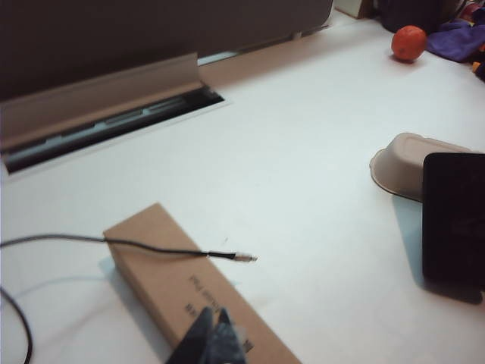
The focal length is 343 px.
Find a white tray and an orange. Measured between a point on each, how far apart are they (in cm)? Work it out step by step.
White tray: pixel (405, 162), depth: about 49.9 cm
Orange: pixel (409, 42), depth: about 80.4 cm
Gap across the image: about 33.0 cm
Depth gap = 80.4 - 49.9 = 30.5 cm
Distance = sqrt(gap across the image^2 + depth gap^2) = sqrt(33.0^2 + 30.5^2) = 44.9 cm
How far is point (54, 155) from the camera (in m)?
0.534
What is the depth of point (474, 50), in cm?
83.3
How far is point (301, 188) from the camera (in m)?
0.513
